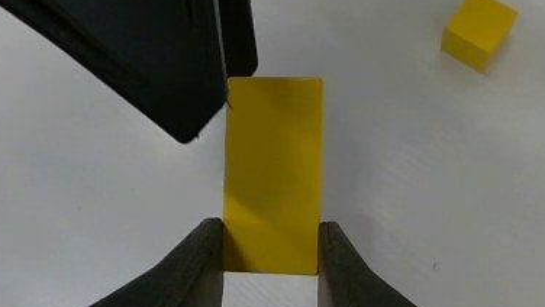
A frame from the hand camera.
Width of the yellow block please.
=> approximately 2.4 centimeters
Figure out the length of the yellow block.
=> approximately 5.0 centimeters
